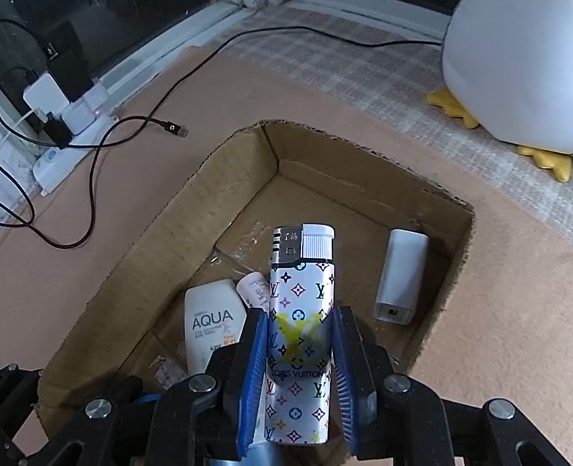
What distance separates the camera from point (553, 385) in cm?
15.9

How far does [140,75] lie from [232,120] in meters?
0.207

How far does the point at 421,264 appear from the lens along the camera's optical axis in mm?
182

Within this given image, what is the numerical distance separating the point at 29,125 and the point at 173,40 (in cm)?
25.0

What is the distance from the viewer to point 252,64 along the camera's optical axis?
38.6 centimetres

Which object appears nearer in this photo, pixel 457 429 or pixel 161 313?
pixel 457 429

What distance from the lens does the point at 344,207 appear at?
25.2 centimetres

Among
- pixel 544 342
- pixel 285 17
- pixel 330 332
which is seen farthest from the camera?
pixel 285 17

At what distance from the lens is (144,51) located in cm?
43.3

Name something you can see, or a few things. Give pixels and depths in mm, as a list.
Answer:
- patterned lighter [300, 333]: 113 mm

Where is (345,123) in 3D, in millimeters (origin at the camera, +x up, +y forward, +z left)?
(101, 304, -54)

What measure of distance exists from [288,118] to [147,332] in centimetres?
23.0

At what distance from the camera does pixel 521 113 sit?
0.691 ft

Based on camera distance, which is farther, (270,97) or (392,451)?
(270,97)

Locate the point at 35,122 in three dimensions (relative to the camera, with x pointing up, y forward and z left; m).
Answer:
(0.156, 0.378, 0.361)

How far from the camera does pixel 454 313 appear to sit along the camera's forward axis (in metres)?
0.202

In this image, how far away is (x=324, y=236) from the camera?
0.124m

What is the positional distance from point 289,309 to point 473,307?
150mm
